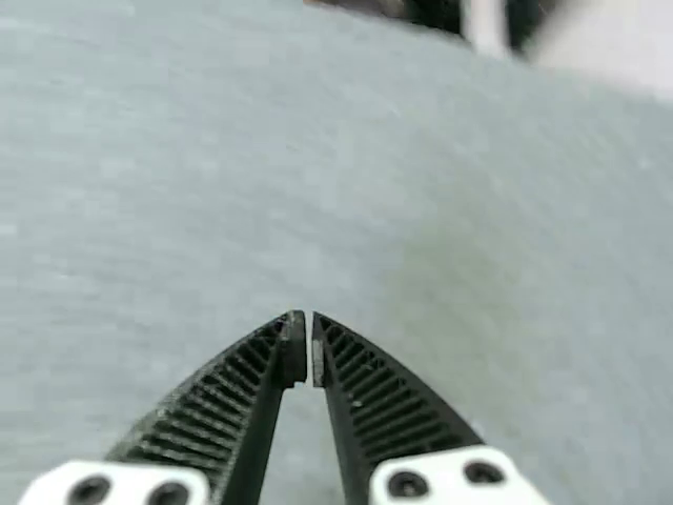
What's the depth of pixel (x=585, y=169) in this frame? It's 35.9 centimetres away.
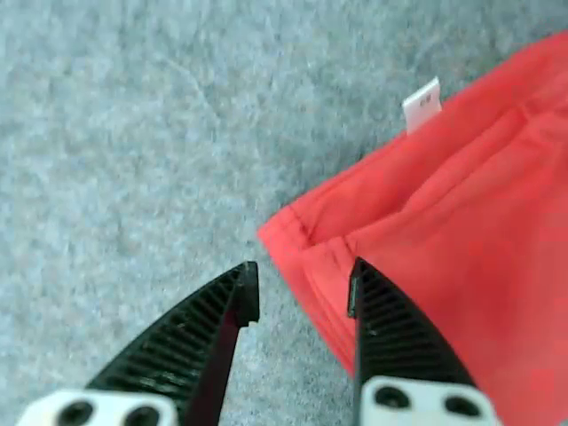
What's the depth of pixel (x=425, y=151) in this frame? It's 14.8 centimetres away.
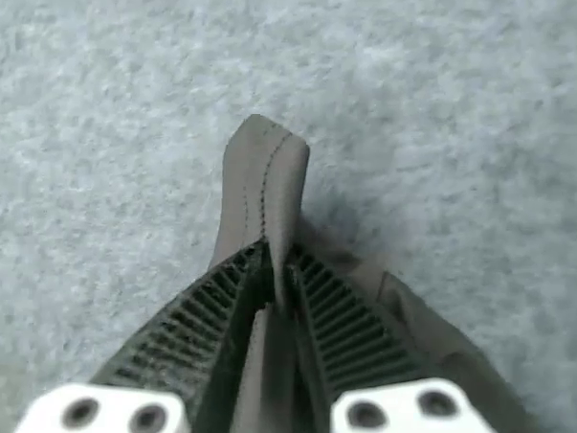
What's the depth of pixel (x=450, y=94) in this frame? It's 14.8 centimetres away.
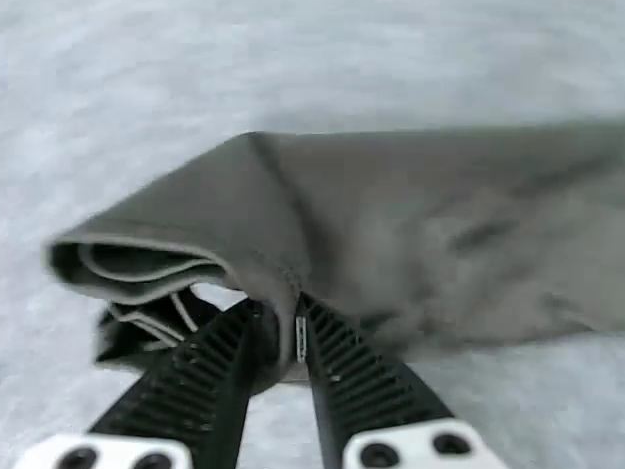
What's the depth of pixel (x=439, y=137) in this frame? It's 23.4 centimetres away.
